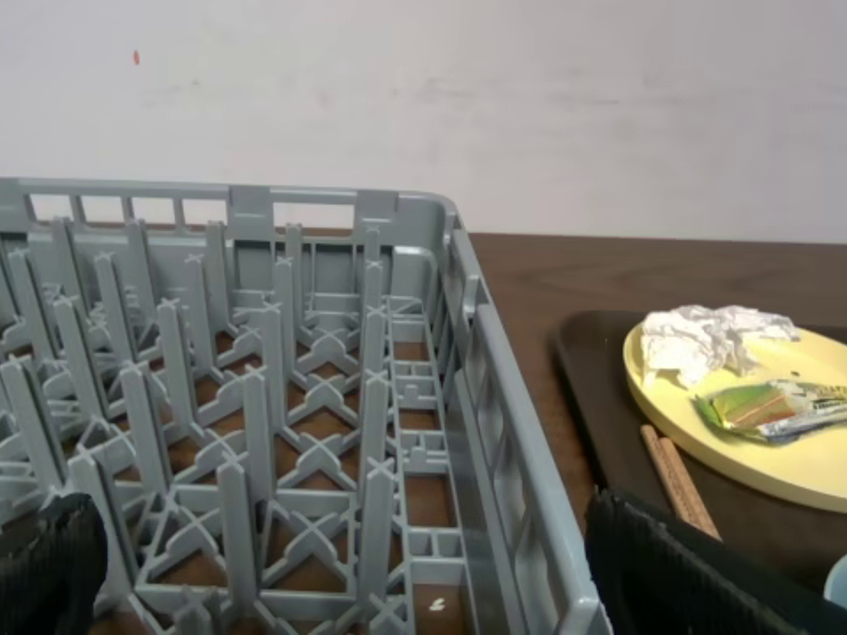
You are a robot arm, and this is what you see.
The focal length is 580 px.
<question>fingers to the wooden chopstick how far
A. 28.5 cm
B. 48.4 cm</question>
<answer>A.</answer>
<question>Relative to the gripper, how far over to the left or right is the yellow plate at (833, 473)?
A. left: 27.8 cm
B. right: 27.8 cm</question>
<answer>B.</answer>
<question>What distance separates the yellow plate from the camera?
A. 20.3 cm
B. 32.0 cm</question>
<answer>B.</answer>
